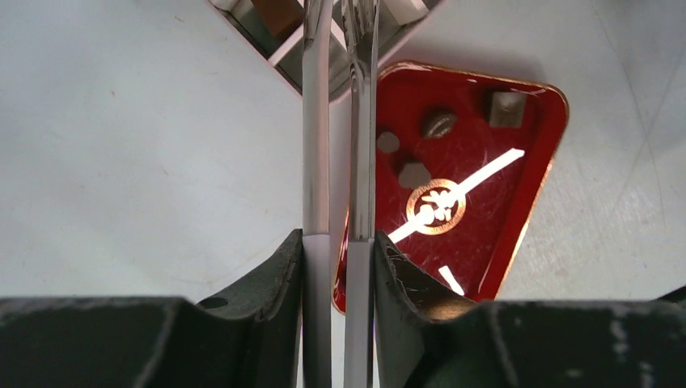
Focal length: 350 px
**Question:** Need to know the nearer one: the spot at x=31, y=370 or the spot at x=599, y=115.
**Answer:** The spot at x=31, y=370

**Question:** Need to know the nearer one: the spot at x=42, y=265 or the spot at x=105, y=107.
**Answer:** The spot at x=105, y=107

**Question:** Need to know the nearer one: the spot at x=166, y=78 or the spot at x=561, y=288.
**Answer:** The spot at x=166, y=78

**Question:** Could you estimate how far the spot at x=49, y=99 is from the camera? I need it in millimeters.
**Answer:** 258 millimeters

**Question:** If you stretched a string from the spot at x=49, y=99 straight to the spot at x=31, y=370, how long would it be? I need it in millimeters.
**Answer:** 312 millimeters

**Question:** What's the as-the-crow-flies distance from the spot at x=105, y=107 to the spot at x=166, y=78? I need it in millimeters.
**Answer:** 53 millimeters

